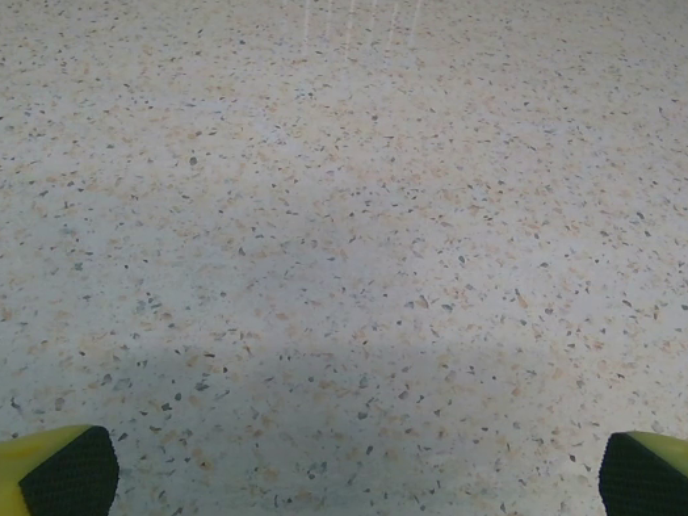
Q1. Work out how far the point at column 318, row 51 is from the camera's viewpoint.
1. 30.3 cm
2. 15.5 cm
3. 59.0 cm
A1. 1

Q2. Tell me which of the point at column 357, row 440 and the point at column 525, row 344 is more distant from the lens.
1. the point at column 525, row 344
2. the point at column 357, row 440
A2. 1

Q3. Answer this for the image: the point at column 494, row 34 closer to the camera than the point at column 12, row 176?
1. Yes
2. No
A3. 2

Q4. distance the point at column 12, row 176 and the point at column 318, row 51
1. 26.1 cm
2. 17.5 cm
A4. 2

